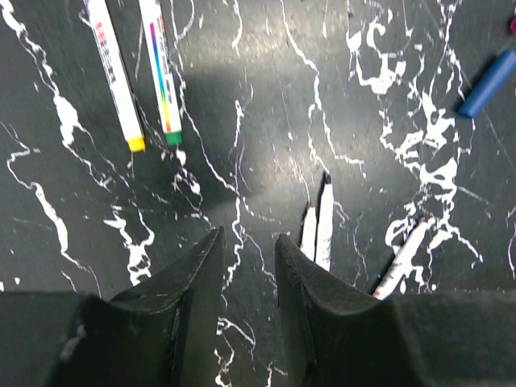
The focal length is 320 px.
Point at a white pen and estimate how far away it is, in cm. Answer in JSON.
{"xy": [101, 23], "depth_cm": 16.0}
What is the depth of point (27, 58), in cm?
17.0
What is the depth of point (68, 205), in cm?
19.9
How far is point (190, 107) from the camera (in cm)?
18.8
